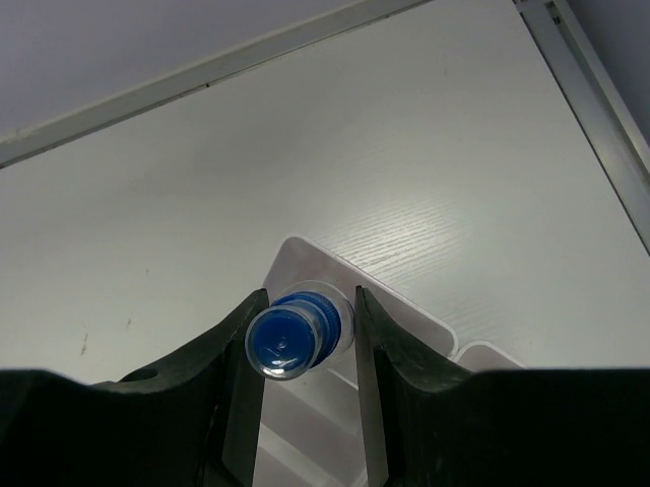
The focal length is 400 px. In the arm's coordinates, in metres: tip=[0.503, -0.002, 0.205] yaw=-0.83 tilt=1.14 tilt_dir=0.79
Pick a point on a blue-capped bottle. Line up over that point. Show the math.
Blue-capped bottle: pixel (301, 334)
Going straight down, the gripper lands at: (312, 298)
Offset right in the picture ~ 0.003 m
Offset up in the picture ~ -0.014 m
Picture right, in the arm's axes = (cos(yaw), sin(yaw)) = (cos(-0.83), sin(-0.83)) = (0.675, -0.738)
Picture up, in the arm's axes = (-sin(yaw), cos(yaw)) = (0.738, 0.675)
Move = offset right * picture right + offset up * picture up = 0.003 * (0.675, -0.738) + (-0.014) * (0.738, 0.675) = (-0.008, -0.012) m
Goal = tip + move = (0.503, -0.002) + (-0.008, -0.012) = (0.495, -0.014) m
Distance to move = sqrt((-0.008)**2 + (-0.012)**2) = 0.014 m
Lined up to begin with (within 0.02 m)? 0.014 < 0.02, so yes
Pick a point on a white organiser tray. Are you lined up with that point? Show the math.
White organiser tray: pixel (310, 431)
Going straight down, the gripper lands at: (312, 298)
Offset right in the picture ~ -0.017 m
Offset up in the picture ~ -0.062 m
Picture right, in the arm's axes = (cos(yaw), sin(yaw)) = (cos(-0.83), sin(-0.83)) = (0.675, -0.738)
Picture up, in the arm's axes = (-sin(yaw), cos(yaw)) = (0.738, 0.675)
Move = offset right * picture right + offset up * picture up = -0.017 * (0.675, -0.738) + (-0.062) * (0.738, 0.675) = (-0.057, -0.029) m
Goal = tip + move = (0.503, -0.002) + (-0.057, -0.029) = (0.446, -0.031) m
Distance to move = sqrt((-0.057)**2 + (-0.029)**2) = 0.064 m
Lined up (within 0.02 m)? 0.064 >= 0.02, so no
